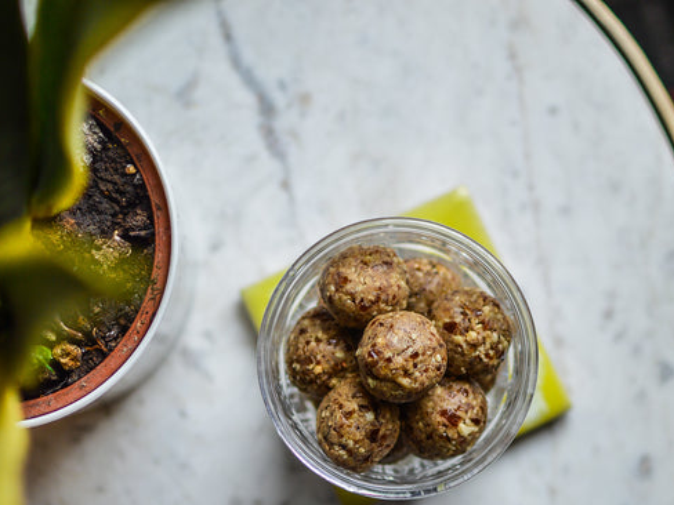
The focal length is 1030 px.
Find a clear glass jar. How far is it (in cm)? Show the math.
Location: (301, 406)
Endpoints: (257, 342), (533, 375)
Apparent size = sqrt((533 - 257)^2 + (375 - 342)^2) = 278 px
True size: about 10.4 cm
Distance = focal length * true size / apparent size = 1030 * 10.4 / 278 = 38.5 cm
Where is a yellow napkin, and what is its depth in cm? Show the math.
Location: (474, 228)
Endpoints: (281, 272), (568, 399)
Apparent size = sqrt((568 - 281)^2 + (399 - 272)^2) = 314 px
True size: about 12.9 cm
Distance = focal length * true size / apparent size = 1030 * 12.9 / 314 = 42.3 cm
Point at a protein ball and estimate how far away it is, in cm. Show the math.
Location: (357, 427)
Endpoints: (336, 387), (374, 462)
Apparent size = sqrt((374 - 336)^2 + (462 - 387)^2) = 84 px
True size: about 2.9 cm
Distance = focal length * true size / apparent size = 1030 * 2.9 / 84 = 35.6 cm
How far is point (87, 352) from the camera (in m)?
0.36
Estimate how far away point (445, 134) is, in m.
0.43
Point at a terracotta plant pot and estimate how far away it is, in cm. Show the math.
Location: (156, 295)
Endpoints: (109, 398), (137, 124)
Apparent size = sqrt((137 - 109)^2 + (398 - 124)^2) = 275 px
True size: about 9.6 cm
Distance = focal length * true size / apparent size = 1030 * 9.6 / 275 = 36.0 cm
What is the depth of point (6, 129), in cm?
28.1
